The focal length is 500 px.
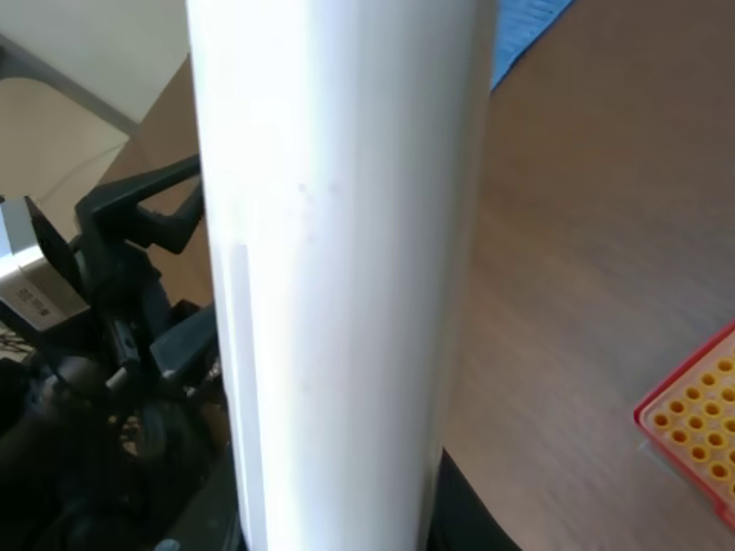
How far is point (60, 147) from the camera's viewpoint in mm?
1543

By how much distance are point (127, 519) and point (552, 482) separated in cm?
27.1

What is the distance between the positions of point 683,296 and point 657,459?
3.71 inches

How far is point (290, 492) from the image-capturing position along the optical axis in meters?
0.062

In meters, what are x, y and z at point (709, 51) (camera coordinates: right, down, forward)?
(0.221, -0.145, 0.341)

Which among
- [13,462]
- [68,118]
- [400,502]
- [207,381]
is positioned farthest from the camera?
[68,118]

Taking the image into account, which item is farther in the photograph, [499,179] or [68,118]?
[68,118]

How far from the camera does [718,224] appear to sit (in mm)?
306

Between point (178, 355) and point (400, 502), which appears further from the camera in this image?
point (178, 355)

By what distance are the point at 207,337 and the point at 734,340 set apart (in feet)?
0.768

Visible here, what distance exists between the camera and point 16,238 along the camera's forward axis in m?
0.186

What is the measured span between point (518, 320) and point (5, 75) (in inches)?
66.00

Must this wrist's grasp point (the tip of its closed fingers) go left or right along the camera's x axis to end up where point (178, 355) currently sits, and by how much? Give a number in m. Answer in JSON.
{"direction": "left", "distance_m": 0.076}

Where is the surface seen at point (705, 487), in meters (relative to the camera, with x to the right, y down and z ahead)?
(0.146, 0.092, 0.227)

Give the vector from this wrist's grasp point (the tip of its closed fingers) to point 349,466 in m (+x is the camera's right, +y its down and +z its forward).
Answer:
(0.005, -0.012, -0.037)

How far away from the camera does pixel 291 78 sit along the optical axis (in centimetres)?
4.5

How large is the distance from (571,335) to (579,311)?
0.055 ft

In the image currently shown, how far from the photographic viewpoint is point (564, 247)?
348 millimetres

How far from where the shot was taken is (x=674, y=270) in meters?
0.309

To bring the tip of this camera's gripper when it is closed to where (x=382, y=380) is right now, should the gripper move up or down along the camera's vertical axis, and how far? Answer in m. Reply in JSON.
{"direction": "up", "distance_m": 0.023}

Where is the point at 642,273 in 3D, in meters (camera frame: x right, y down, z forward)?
(0.167, -0.001, 0.318)

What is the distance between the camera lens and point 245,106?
4.8 cm

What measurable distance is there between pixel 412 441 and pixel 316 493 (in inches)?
0.53

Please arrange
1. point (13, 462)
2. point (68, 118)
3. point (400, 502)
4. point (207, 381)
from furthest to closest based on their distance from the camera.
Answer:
1. point (68, 118)
2. point (13, 462)
3. point (207, 381)
4. point (400, 502)

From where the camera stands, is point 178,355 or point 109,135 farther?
point 109,135

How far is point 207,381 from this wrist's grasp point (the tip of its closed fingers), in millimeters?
151

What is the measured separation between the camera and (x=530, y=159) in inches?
15.07
